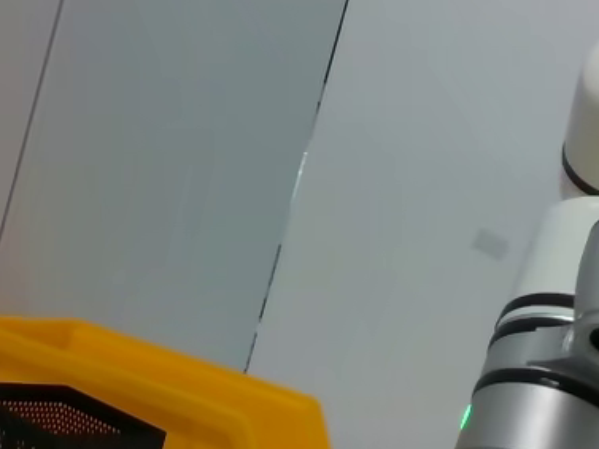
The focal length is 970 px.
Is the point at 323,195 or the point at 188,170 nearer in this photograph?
the point at 188,170

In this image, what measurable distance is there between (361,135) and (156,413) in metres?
0.55

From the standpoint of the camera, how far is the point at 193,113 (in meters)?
0.79

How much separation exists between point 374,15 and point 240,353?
36.8cm

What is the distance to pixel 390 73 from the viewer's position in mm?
983

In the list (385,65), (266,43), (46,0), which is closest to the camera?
(46,0)

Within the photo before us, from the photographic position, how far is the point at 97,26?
66.0 centimetres

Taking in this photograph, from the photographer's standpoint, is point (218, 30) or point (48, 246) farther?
point (218, 30)

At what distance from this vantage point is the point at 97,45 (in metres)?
0.66

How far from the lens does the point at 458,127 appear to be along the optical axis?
959 mm

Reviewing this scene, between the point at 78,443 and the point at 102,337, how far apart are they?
25.9 centimetres

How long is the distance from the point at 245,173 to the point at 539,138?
27.8cm

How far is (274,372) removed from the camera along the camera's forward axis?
99.1cm

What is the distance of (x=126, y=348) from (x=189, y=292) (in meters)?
0.22

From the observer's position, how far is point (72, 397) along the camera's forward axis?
1.549 feet

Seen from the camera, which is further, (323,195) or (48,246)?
(323,195)

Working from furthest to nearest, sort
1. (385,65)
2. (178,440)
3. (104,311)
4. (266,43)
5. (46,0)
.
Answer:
(385,65) > (266,43) > (104,311) > (46,0) > (178,440)

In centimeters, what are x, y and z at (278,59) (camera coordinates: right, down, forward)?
(-1.9, -15.3, 90.2)

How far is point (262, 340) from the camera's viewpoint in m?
1.00

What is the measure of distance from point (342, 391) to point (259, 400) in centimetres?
37.0

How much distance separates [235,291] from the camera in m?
0.94

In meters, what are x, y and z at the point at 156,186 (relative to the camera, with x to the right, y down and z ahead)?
(-0.115, -0.031, 0.771)

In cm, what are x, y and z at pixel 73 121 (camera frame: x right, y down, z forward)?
(-15.5, -7.1, 65.8)
